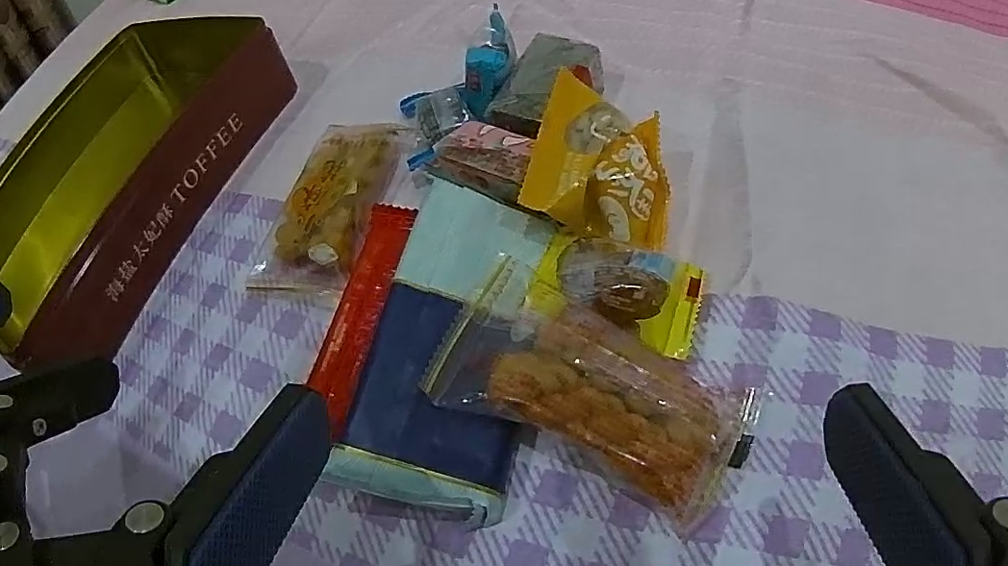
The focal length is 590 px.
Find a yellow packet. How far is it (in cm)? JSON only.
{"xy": [593, 174], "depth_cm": 21.5}
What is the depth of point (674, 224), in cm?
23.9
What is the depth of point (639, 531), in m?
0.17
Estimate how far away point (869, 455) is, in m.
0.08
